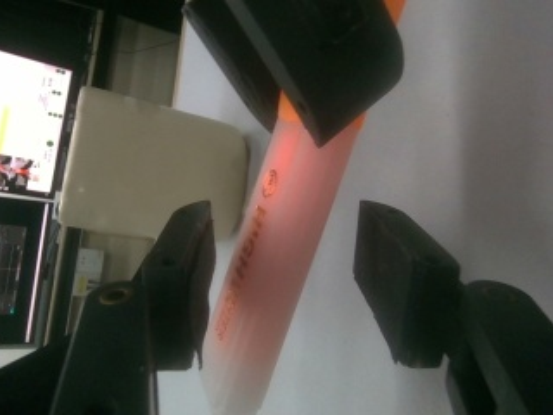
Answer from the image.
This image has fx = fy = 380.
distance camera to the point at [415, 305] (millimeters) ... 72
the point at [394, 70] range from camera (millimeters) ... 76
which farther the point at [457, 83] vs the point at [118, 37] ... point at [118, 37]
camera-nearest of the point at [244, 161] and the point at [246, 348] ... point at [246, 348]
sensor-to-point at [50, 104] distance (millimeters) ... 1653
